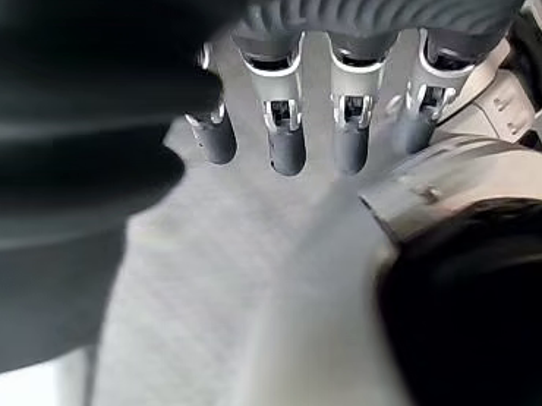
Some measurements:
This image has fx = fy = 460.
Work out whether the spot at pixel [173, 159] or the spot at pixel [427, 37] is the more distant one. Reply in plain English.
Answer: That would be the spot at pixel [427, 37].
What depth would a depth sensor at the camera report for the spot at pixel [525, 8]? Reply in plain English.
Answer: 54.1 cm, roughly.
is the spot at pixel [541, 22] further away than 20 cm from cam
Answer: Yes
What's nearer the camera in this picture, the spot at pixel [287, 112] or the spot at pixel [141, 163]? Reply in plain English.
Answer: The spot at pixel [141, 163] is nearer.
Need depth of the spot at pixel [236, 173] from the camera. Reply in plain English.
Answer: The spot at pixel [236, 173] sits about 68.6 cm away.
Between the spot at pixel [427, 37] and the spot at pixel [287, 112], how far is it? Reply in plain English.
Answer: The distance is about 5.4 cm.
What's the straight distance from the spot at pixel [236, 173] over to the spot at pixel [141, 163]? Reply in plain English.
Answer: Just about 62.2 cm.
